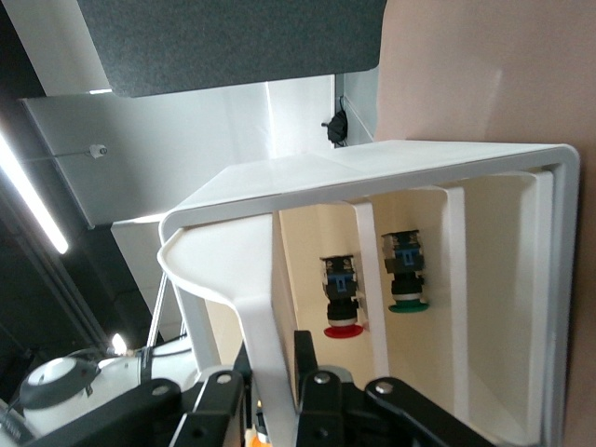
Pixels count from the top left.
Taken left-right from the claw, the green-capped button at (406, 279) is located 4.4 in to the right.
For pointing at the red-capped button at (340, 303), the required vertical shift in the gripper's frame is down.
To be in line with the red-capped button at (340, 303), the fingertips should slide 1.9 in to the right.
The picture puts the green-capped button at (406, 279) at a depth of 13.7 in.
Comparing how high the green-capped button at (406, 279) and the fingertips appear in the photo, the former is higher.
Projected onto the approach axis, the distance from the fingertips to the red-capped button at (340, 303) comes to 7.1 in.
